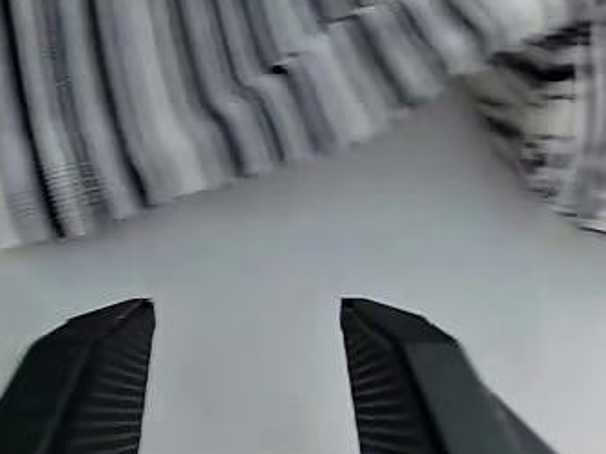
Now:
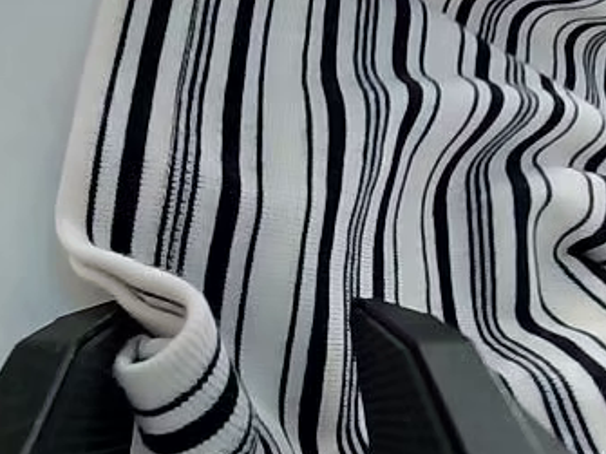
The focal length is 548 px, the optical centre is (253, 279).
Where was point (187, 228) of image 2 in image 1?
out of view
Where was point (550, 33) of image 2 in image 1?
out of view
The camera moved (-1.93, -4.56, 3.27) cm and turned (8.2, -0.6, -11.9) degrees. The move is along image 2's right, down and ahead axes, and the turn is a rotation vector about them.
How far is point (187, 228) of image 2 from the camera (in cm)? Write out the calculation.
In image 1: out of view, so can't triangulate
Estimated depth ~ 10.2 cm
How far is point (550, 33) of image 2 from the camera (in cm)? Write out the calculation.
In image 1: out of view, so can't triangulate
Estimated depth ~ 15.6 cm
